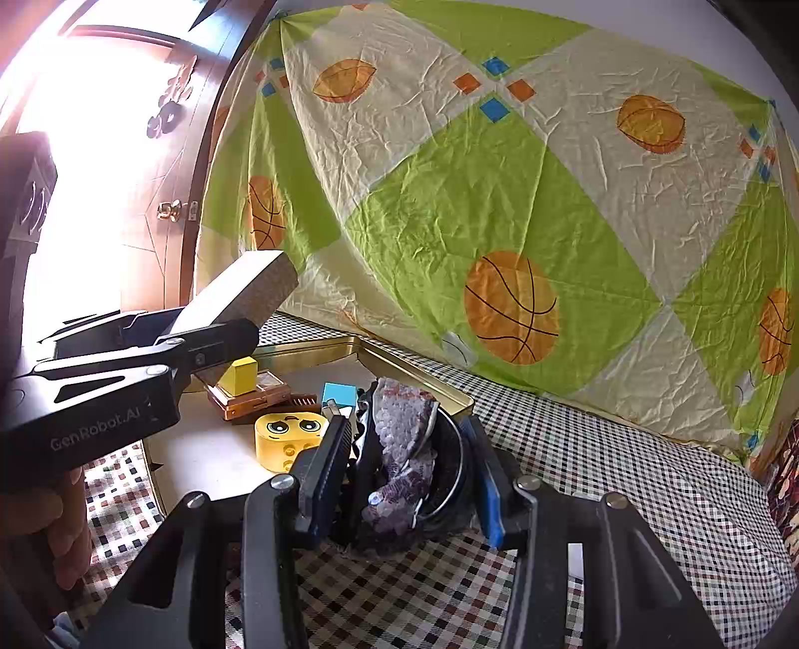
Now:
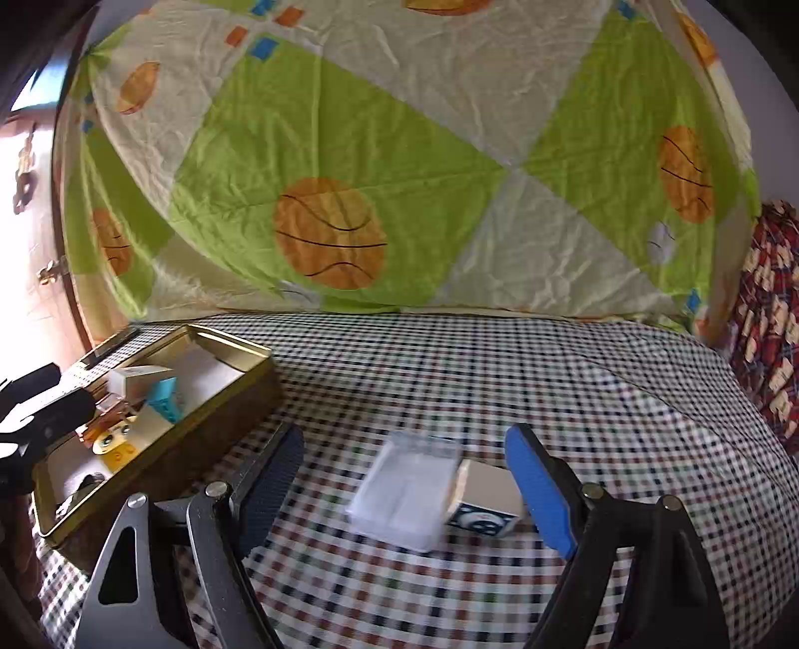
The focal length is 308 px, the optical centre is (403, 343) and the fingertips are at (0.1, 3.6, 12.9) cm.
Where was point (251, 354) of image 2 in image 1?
[449, 399]
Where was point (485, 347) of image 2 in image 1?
[608, 444]
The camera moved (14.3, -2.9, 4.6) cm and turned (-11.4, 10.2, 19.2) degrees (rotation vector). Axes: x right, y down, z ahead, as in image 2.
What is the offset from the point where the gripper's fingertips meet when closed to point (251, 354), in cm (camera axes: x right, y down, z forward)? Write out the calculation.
Same point in image 1: (449, 399)
Lens distortion: too large to triangulate
Depth by eye ≈ 29.2 cm
Right of the camera ≈ -15.7 cm
Down from the camera ≈ 1.1 cm
Offset = (right, down, depth) - fingertips = (-15.7, 1.1, 29.2) - (0.1, 3.6, 12.9) = (-15.8, -2.5, 16.3) cm
Is that point where the fingertips would close? no
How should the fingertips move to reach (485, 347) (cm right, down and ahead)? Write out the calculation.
Same point in image 1: (608, 444)
Lens distortion: too large to triangulate
Depth by eye ≈ 35.7 cm
Right of the camera ≈ 9.7 cm
Down from the camera ≈ 0.4 cm
Offset = (right, down, depth) - fingertips = (9.7, 0.4, 35.7) - (0.1, 3.6, 12.9) = (9.6, -3.2, 22.8) cm
Is that point where the fingertips would close? no
